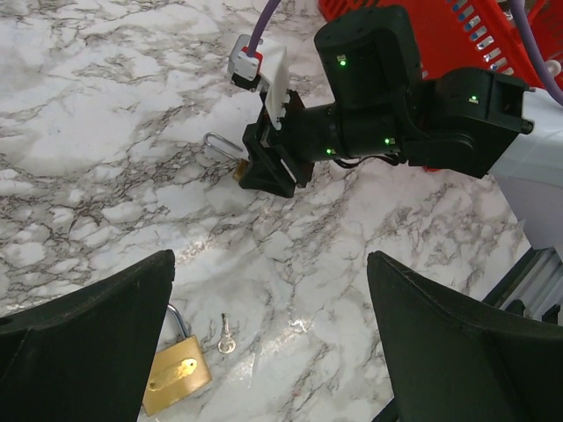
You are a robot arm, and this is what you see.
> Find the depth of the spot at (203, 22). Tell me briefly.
Close to 49.6 cm.
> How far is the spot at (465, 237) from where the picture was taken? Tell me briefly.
Roughly 64.1 cm from the viewpoint.
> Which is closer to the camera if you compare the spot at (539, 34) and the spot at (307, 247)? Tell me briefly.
That would be the spot at (307, 247).
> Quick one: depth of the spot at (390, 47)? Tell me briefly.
24.6 cm from the camera.
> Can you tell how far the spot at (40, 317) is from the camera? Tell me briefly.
The depth is 7.9 cm.
